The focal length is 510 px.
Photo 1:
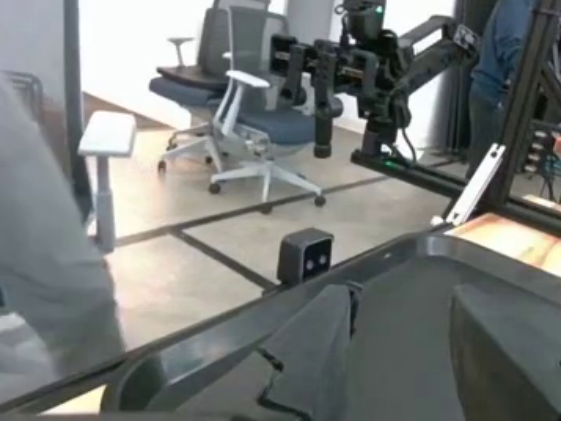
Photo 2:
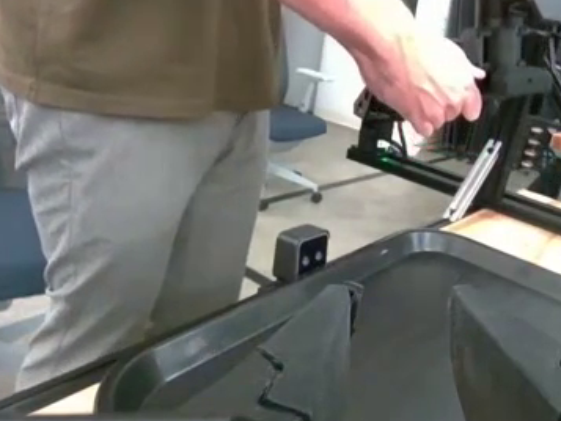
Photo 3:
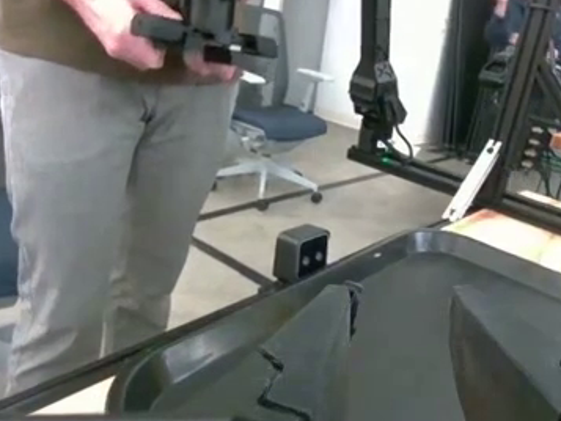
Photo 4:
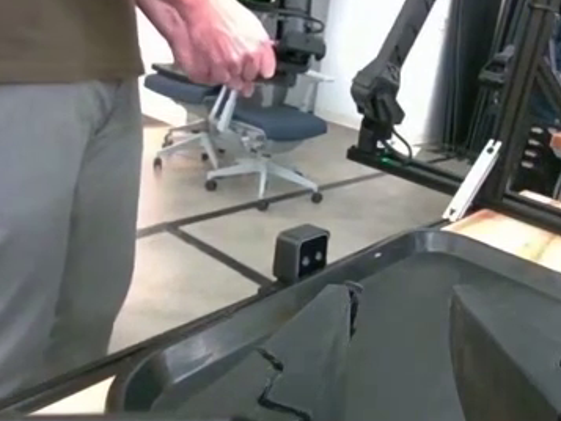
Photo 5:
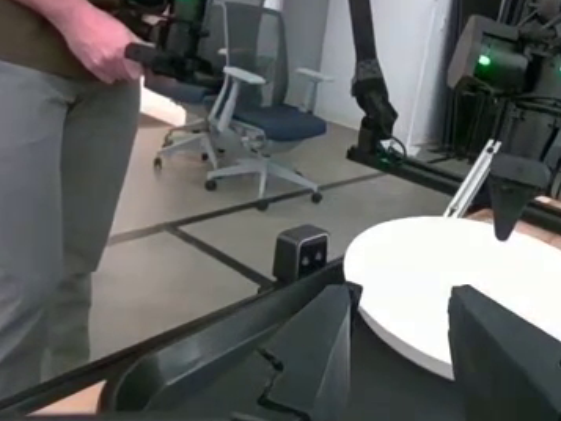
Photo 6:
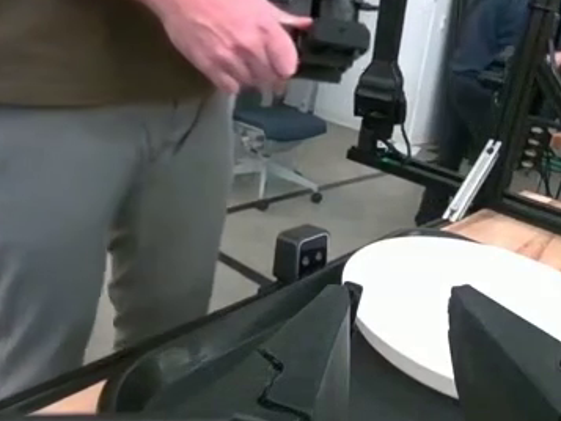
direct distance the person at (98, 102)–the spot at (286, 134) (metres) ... 2.552
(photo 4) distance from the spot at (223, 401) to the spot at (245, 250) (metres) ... 2.366
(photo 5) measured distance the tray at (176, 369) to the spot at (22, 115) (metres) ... 0.581
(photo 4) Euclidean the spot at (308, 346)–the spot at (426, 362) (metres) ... 0.338
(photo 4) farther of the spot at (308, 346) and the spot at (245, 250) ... spot at (245, 250)
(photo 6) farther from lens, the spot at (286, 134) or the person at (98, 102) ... spot at (286, 134)
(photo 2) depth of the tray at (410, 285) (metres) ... 0.493
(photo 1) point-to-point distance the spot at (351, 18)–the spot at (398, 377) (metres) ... 0.514
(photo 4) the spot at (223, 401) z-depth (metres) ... 0.062
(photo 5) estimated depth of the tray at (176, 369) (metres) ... 0.347
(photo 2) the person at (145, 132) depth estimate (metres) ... 0.542
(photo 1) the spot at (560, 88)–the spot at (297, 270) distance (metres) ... 0.493
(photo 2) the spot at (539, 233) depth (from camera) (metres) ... 0.676
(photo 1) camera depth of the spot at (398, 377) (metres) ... 0.366
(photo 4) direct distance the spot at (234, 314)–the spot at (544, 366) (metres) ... 0.336
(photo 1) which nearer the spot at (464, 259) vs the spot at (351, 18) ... spot at (464, 259)
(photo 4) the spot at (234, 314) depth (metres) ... 0.388
